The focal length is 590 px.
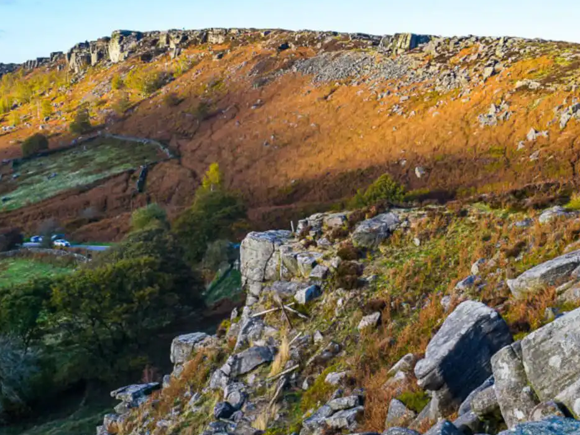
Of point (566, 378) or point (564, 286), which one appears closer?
point (566, 378)

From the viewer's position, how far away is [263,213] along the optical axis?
58.5m

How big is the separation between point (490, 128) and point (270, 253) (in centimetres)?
4204

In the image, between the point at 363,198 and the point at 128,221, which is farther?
the point at 128,221

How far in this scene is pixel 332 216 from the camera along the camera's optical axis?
2387 cm

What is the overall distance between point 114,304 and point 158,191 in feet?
144

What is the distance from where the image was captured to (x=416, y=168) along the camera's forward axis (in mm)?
56472

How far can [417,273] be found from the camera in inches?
707

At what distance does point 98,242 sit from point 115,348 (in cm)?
3192

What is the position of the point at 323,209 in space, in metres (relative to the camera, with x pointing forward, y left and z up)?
(55.26, -3.30, 0.82)

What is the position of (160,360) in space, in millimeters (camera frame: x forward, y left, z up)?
(34929, 7165, -8092)

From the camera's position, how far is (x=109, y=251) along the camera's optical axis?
48.0 metres

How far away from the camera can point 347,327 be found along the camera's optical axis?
16.8 m

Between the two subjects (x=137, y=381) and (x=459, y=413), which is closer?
(x=459, y=413)

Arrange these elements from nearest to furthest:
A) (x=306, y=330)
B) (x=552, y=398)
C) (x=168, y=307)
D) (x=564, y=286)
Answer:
1. (x=552, y=398)
2. (x=564, y=286)
3. (x=306, y=330)
4. (x=168, y=307)

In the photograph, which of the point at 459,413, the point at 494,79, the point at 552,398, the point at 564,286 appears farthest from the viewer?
the point at 494,79

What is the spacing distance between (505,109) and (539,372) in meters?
56.1

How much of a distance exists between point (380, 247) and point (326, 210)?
33.2m

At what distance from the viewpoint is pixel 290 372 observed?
15.7 m

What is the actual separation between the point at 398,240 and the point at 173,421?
9.31m

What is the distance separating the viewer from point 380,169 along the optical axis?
61.1 metres

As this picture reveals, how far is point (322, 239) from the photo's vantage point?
22.5 meters

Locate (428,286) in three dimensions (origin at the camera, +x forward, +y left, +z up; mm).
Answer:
(17136, -4140, -2033)
